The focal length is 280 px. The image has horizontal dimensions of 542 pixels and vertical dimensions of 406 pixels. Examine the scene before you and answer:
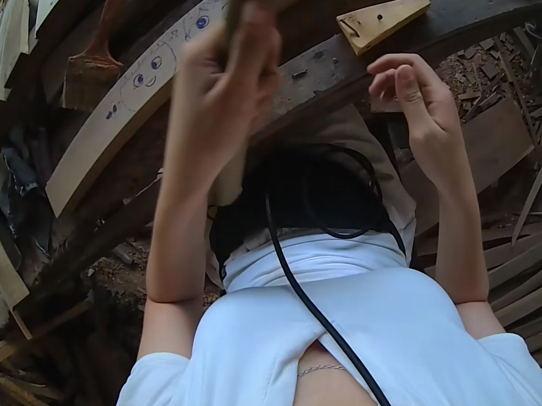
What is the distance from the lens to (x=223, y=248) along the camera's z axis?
1.304 feet

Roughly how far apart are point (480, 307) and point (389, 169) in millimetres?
240

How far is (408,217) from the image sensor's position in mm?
386

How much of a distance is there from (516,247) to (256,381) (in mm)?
1170

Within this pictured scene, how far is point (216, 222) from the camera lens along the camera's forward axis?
38.8 centimetres

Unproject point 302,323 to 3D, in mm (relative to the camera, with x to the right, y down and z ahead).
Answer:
(21, 84, 184)

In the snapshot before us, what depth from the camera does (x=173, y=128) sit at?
16.1 centimetres

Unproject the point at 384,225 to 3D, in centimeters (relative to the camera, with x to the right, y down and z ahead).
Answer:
(15.2, 3.1, 35.7)

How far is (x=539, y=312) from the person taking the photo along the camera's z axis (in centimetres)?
82.6

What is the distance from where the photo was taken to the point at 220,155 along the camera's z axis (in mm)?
165

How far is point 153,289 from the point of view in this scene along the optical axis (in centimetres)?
27.2

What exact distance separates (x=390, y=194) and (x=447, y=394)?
29.9cm

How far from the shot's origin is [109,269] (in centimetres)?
120.7

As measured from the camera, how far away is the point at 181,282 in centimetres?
25.6

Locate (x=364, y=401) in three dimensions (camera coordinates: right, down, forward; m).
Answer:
(0.056, 0.129, 0.142)
